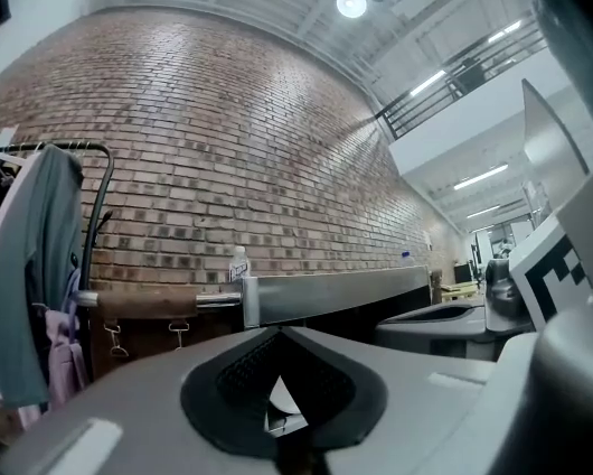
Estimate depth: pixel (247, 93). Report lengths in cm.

roughly 107.7 centimeters

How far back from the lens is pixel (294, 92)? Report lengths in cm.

roughly 147.4 centimeters

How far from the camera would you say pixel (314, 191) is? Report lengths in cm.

roughly 112.6 centimeters

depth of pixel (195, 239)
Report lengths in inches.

roughly 24.8 inches

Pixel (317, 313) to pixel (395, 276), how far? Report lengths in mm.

roughly 307 millimeters

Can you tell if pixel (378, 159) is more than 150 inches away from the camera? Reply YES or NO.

NO

